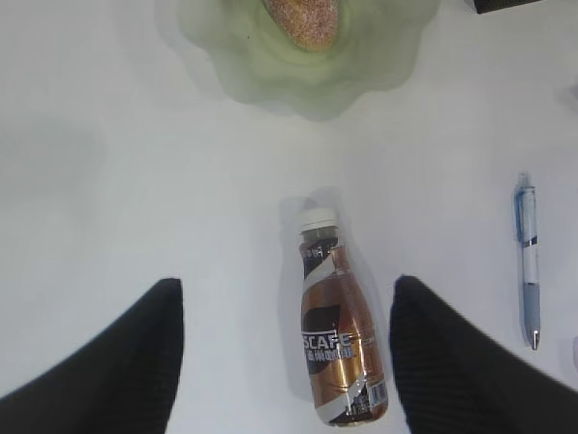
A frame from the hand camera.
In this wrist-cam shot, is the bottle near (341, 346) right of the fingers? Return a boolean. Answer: True
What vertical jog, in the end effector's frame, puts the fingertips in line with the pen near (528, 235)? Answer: Down: 117 millimetres
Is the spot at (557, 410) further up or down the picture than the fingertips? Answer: Down
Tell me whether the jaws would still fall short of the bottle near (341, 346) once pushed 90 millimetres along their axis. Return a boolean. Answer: True
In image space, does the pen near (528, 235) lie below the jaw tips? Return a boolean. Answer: False
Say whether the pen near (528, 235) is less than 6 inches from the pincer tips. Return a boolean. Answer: False
